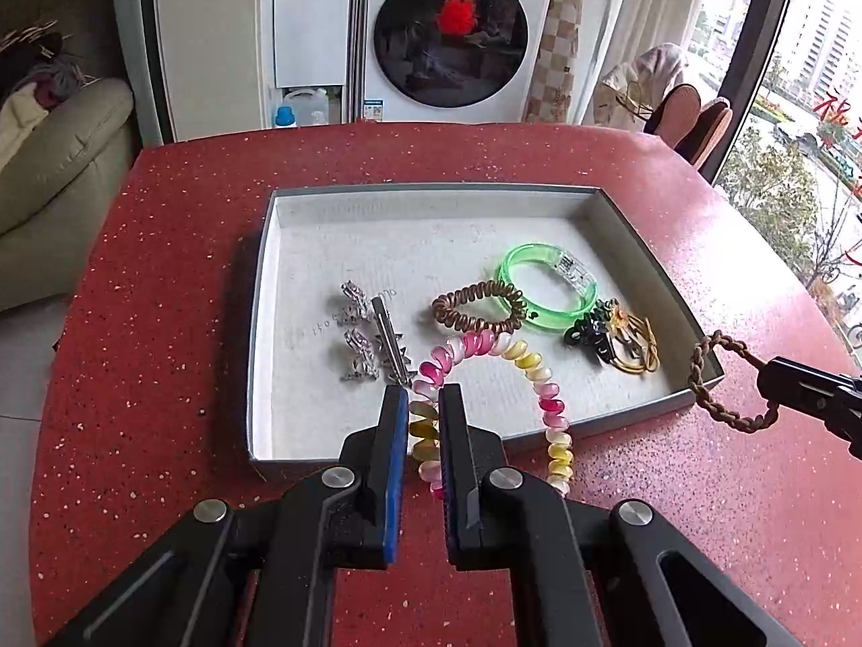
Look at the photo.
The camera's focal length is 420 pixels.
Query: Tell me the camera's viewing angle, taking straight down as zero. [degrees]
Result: 38°
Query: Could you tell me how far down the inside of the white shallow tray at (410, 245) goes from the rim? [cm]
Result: 3cm
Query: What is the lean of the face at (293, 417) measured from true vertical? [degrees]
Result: 89°
